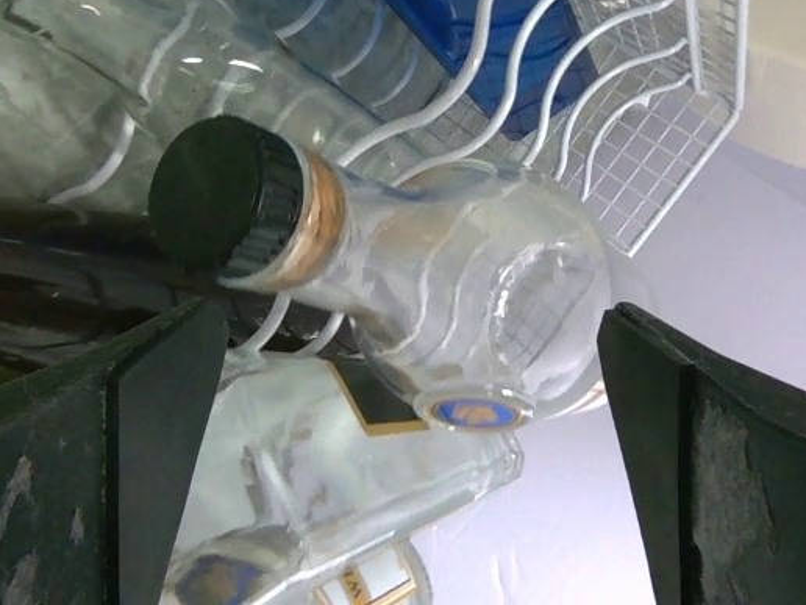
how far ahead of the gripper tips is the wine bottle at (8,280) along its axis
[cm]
3.9
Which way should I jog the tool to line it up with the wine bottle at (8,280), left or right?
left
